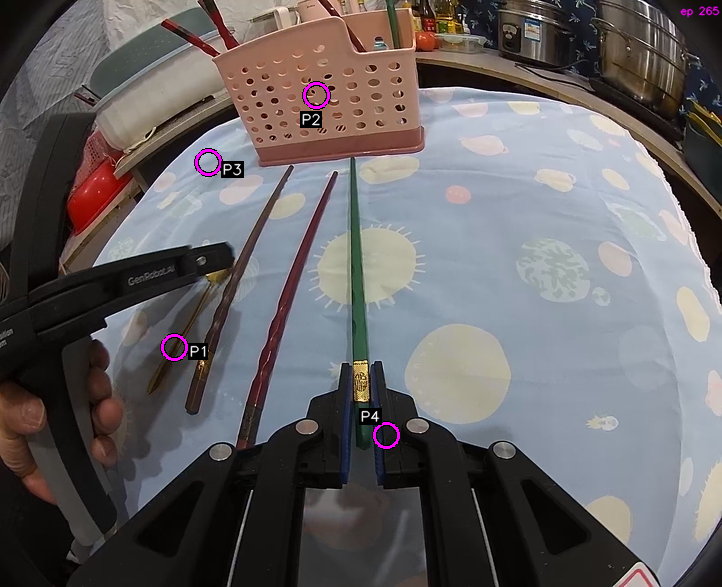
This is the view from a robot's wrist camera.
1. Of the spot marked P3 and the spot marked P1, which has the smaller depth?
the spot marked P1
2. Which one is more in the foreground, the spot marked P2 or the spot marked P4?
the spot marked P4
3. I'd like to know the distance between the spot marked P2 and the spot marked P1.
9.3 inches
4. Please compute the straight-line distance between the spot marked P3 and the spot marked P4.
16.0 inches
